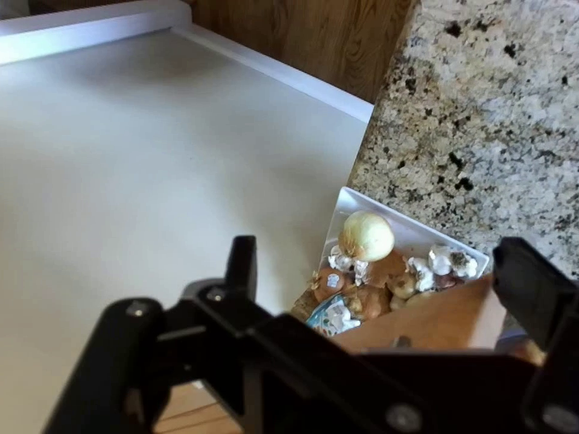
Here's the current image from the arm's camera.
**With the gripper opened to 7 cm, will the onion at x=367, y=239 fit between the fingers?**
No.

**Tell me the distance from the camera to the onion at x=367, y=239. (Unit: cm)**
74.9 cm.

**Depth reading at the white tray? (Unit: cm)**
76.3 cm.

